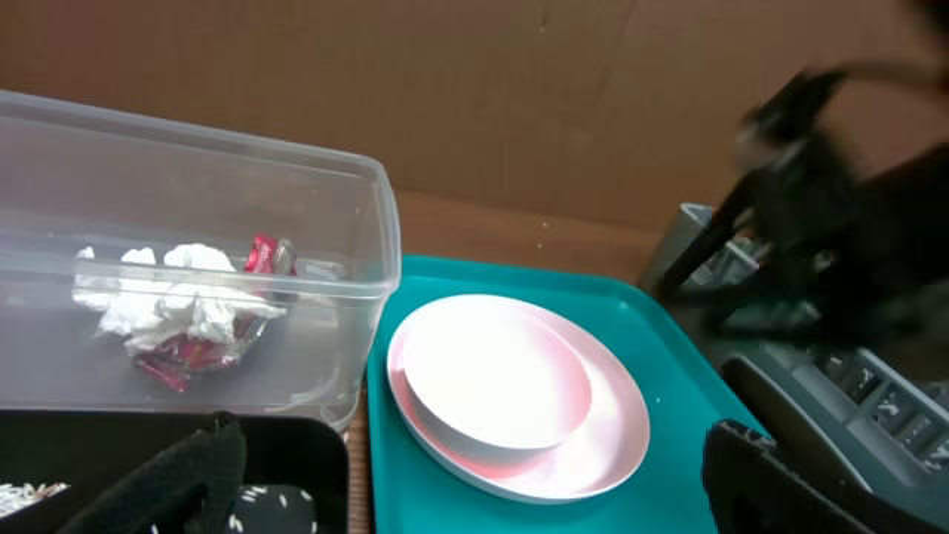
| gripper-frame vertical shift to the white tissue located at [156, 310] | down: 4.1 cm |
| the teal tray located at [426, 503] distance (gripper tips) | 19.1 cm |
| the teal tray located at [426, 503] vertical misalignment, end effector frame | down: 15.6 cm |
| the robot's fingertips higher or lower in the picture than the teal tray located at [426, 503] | higher |
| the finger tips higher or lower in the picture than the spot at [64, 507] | higher |
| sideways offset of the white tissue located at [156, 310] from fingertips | left: 14.5 cm |
